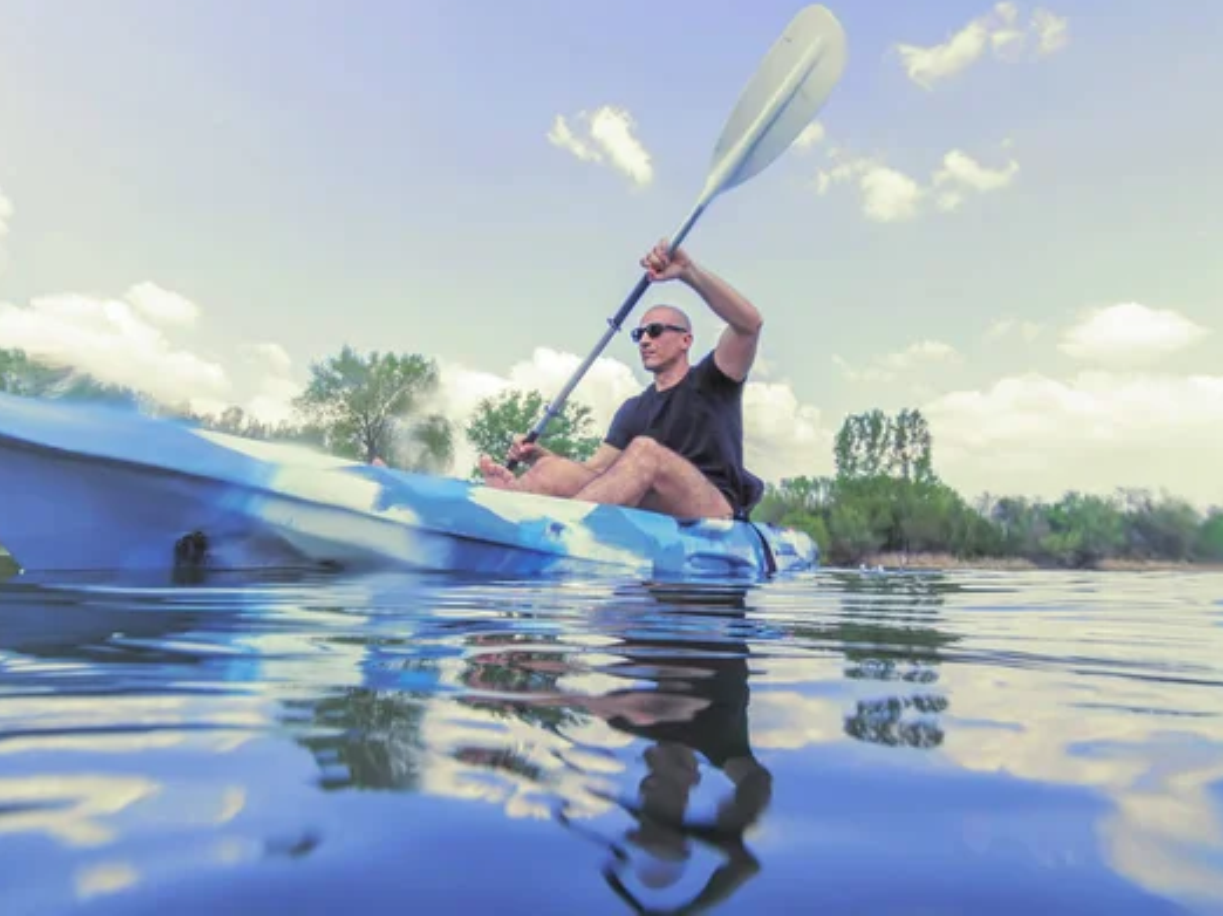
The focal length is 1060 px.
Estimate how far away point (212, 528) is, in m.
2.640
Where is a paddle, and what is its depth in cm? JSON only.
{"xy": [748, 141], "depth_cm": 317.1}
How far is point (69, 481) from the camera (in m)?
2.511
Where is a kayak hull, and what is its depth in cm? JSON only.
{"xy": [289, 504], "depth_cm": 262.2}
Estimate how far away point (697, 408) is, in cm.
300.3
